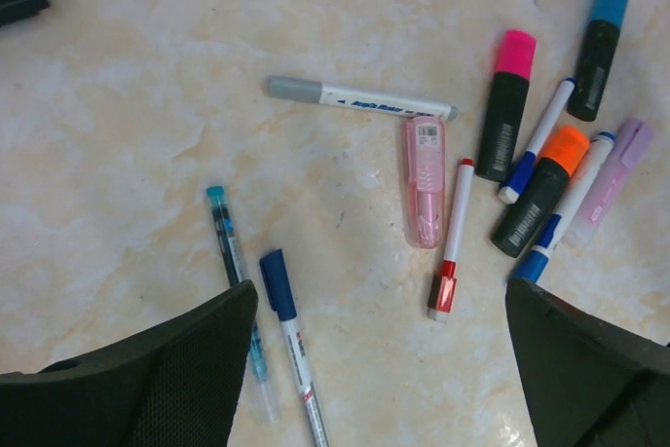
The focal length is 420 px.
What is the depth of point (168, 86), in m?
0.235
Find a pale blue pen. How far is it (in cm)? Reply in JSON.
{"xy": [266, 404], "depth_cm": 24.6}
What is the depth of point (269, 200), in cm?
25.3
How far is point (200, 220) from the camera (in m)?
0.240
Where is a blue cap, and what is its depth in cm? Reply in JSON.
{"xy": [272, 263], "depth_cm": 24.3}
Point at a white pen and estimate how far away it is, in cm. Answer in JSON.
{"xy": [298, 90], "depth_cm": 25.0}
